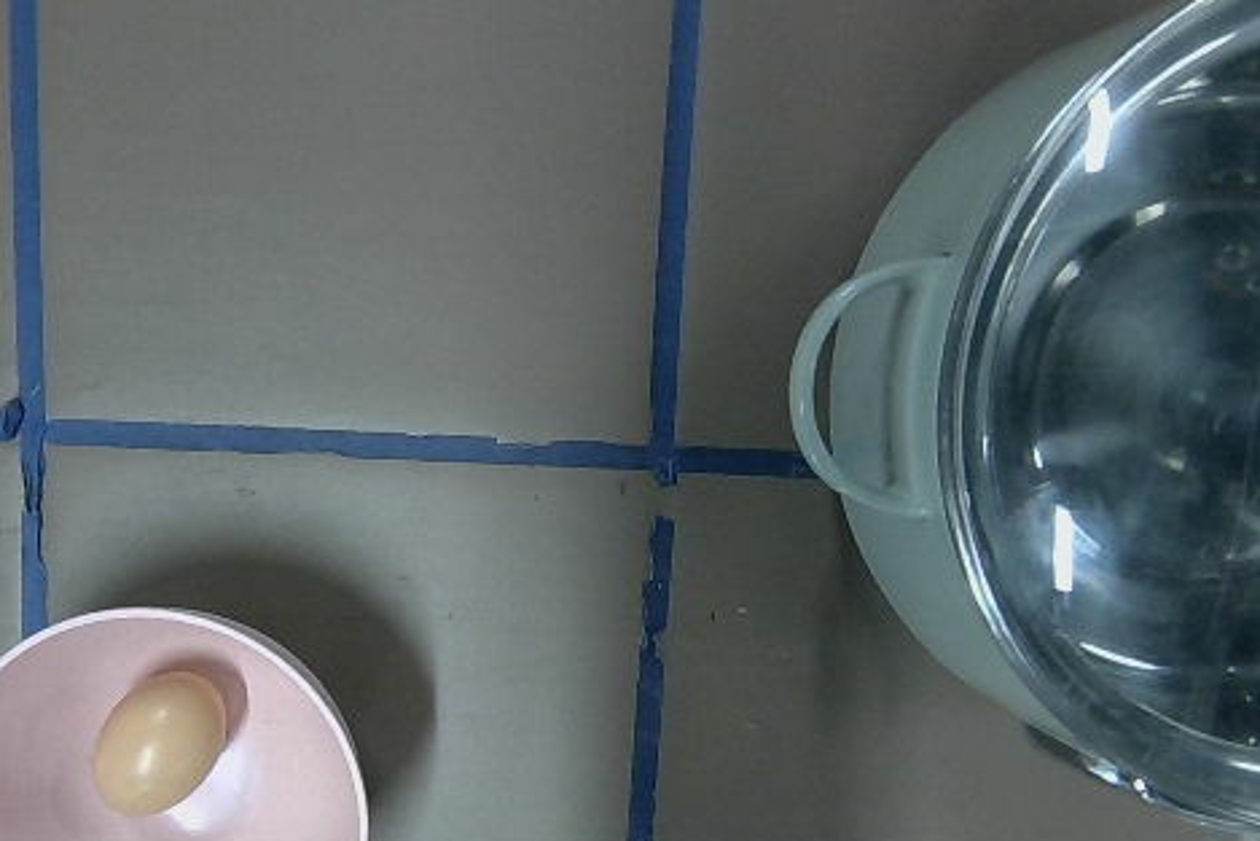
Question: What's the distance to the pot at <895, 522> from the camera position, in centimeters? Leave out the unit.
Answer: 39

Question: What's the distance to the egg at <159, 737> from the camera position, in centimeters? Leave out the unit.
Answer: 45

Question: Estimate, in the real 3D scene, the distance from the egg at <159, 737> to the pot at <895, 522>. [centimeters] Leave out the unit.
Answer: 26

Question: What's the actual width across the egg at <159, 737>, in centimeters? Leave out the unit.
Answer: 6

